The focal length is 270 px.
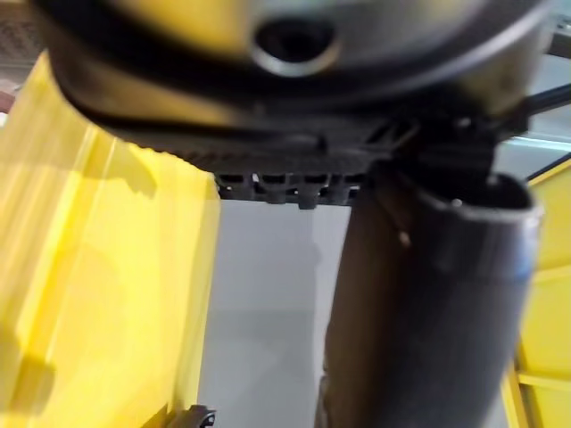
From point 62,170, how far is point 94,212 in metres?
0.028

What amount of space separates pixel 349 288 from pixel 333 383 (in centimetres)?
2.7

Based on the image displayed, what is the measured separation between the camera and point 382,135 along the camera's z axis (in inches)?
2.13

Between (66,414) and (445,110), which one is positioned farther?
(66,414)

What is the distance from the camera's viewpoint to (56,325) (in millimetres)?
137

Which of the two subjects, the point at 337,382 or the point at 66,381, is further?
the point at 66,381

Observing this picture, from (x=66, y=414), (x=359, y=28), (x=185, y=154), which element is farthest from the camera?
(x=66, y=414)

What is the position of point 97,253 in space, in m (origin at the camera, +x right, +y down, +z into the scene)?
(-0.124, 0.016, 0.166)

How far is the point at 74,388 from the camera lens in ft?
0.505

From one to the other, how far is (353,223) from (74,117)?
0.170 m

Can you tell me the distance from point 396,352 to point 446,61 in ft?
0.173

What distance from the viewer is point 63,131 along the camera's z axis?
5.59 inches

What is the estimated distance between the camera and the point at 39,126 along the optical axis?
137mm

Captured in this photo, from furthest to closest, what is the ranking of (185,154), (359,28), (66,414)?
(66,414) → (185,154) → (359,28)

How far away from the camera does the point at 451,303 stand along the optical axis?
0.045 meters

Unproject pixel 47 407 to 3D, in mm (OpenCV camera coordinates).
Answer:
(-127, 92, 133)

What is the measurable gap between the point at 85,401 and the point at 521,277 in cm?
22.9

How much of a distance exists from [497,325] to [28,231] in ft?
0.604

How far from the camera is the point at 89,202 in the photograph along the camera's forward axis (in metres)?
0.154

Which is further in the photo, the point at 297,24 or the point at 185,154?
the point at 185,154

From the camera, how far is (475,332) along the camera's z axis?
0.046 metres

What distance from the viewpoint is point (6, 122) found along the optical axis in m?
0.131

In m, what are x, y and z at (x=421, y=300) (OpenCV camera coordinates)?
(0.022, 0.013, 0.047)
